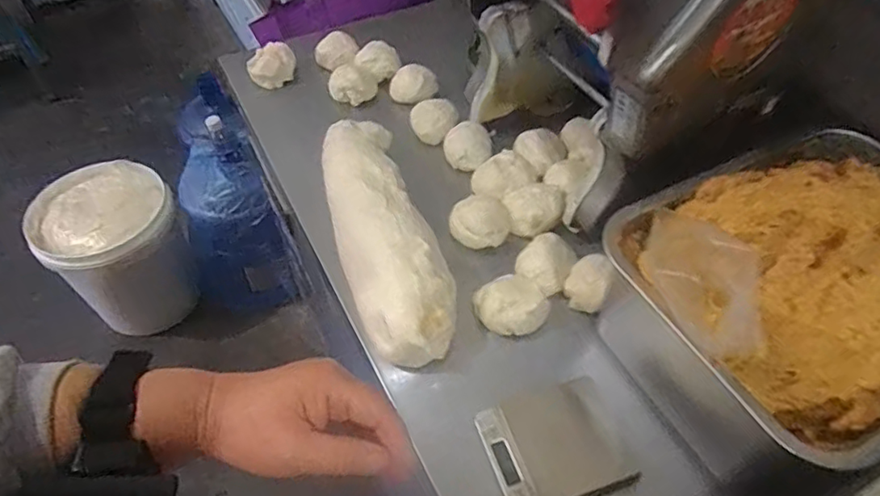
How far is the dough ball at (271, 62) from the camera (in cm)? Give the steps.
Edge pixels: (245, 65), (296, 65)
Real size ≈ 7.9 cm
Size in the image = 296 - 245 = 51 px
Focal length ≈ 580 px
Depth = focal length × real size / size in the image = 580 × 7.9 / 51 = 89.8 cm
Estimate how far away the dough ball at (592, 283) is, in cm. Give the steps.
Edge pixels: (602, 254), (576, 311)
Real size ≈ 6.8 cm
Size in the image = √((602 - 576)² + (311 - 254)²) = 63 px
Depth = focal length × real size / size in the image = 580 × 6.8 / 63 = 62.6 cm
